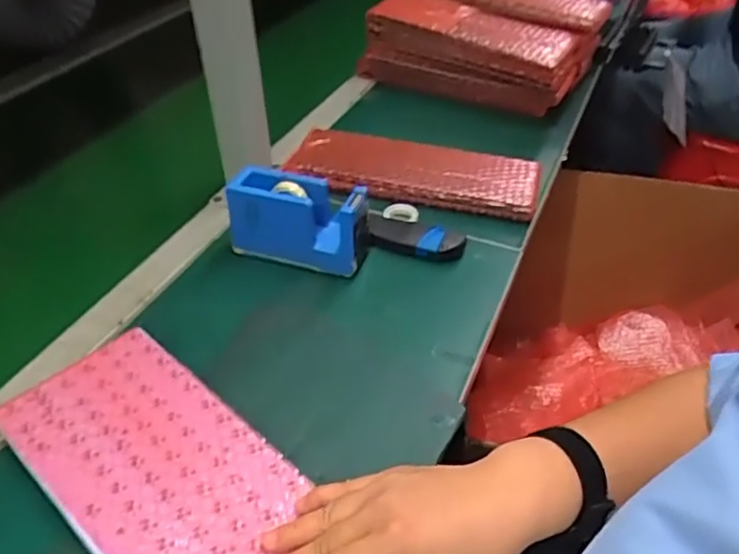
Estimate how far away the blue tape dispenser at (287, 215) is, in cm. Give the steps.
Edges: (227, 205), (367, 235)
Real span ≈ 14.0 cm
Apparent span = √((367 − 227)² + (235 − 205)²) = 143 px
Focal length ≈ 650 px
Distance from the camera = focal length × real span / apparent span = 650 × 14.0 / 143 = 63.6 cm
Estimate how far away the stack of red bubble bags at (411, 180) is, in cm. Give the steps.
Edges: (294, 152), (538, 192)
Real span ≈ 28.7 cm
Apparent span = √((538 − 294)² + (192 − 152)²) = 247 px
Distance from the camera = focal length × real span / apparent span = 650 × 28.7 / 247 = 75.5 cm
